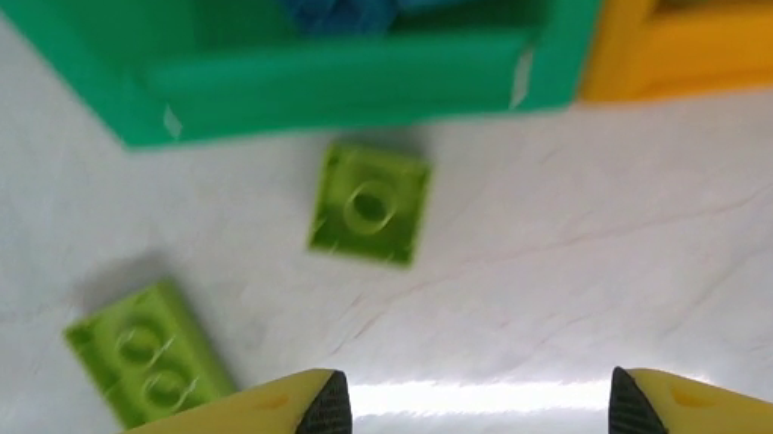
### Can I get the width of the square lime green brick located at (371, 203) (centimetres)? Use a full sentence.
The square lime green brick located at (371, 203) has a width of 3.0 cm.

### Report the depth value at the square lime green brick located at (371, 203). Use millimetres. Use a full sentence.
Seen from the camera, the square lime green brick located at (371, 203) lies at a depth of 172 mm.

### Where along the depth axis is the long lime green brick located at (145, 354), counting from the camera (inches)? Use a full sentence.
The long lime green brick located at (145, 354) has a depth from the camera of 7.2 in.

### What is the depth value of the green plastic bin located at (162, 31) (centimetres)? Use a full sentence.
The range from the camera to the green plastic bin located at (162, 31) is 16.0 cm.

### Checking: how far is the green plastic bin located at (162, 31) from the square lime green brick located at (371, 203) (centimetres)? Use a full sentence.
The estimated distance from the square lime green brick located at (371, 203) to the green plastic bin located at (162, 31) is 7.4 cm.

